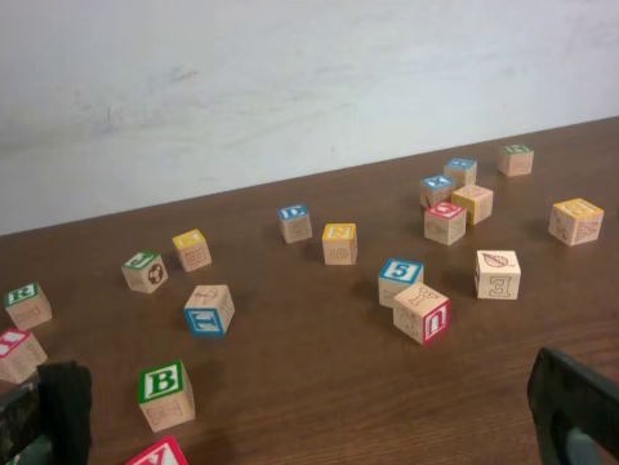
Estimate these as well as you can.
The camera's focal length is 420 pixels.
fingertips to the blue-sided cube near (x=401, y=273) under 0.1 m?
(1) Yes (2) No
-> (2)
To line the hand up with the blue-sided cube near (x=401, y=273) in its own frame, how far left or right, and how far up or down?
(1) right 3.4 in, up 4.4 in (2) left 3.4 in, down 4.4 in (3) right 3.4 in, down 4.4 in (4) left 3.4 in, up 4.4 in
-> (3)
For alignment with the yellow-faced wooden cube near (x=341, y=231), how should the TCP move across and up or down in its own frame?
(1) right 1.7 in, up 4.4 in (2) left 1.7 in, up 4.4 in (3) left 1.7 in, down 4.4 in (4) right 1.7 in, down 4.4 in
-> (4)
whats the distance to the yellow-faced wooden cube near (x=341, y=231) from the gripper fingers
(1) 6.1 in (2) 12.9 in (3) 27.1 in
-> (2)
